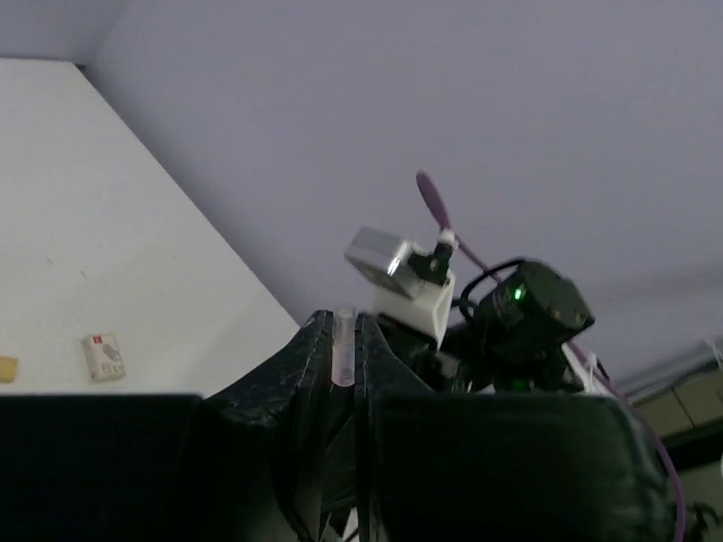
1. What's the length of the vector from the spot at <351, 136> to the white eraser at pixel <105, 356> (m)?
around 0.470 m
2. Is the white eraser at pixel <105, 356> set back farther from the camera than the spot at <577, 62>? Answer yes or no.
no
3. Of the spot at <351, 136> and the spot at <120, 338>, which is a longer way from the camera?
the spot at <351, 136>
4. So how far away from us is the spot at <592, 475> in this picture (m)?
around 0.031 m
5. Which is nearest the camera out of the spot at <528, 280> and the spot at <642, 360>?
the spot at <528, 280>
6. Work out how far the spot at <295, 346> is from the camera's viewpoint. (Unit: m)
around 0.112 m
